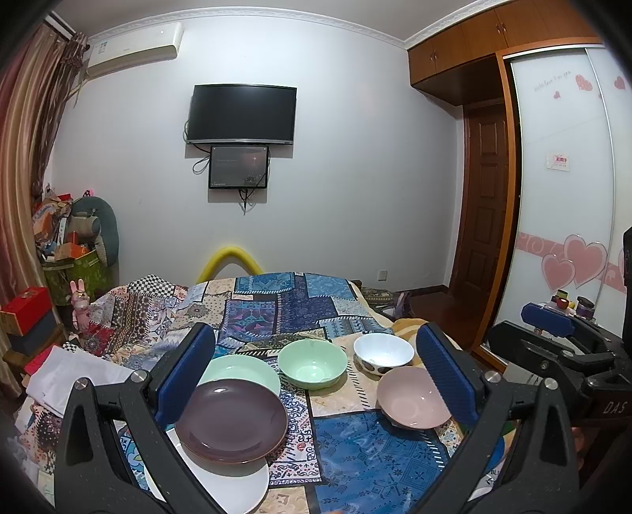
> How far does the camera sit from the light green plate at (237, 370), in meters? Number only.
0.482
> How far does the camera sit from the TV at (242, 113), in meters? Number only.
1.382
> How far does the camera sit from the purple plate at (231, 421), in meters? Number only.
0.329
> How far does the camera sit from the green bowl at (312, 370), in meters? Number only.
0.502
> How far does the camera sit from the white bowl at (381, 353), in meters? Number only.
0.560
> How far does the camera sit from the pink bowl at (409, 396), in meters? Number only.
0.409
